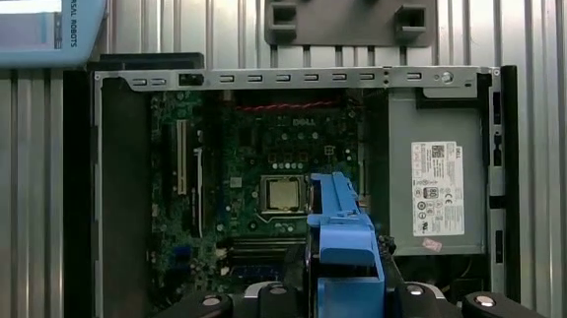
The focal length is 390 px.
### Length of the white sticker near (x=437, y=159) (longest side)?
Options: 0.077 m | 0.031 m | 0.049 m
0.077 m

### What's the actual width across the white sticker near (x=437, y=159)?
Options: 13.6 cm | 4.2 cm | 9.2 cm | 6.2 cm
4.2 cm

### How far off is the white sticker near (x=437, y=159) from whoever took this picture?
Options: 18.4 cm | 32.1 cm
32.1 cm

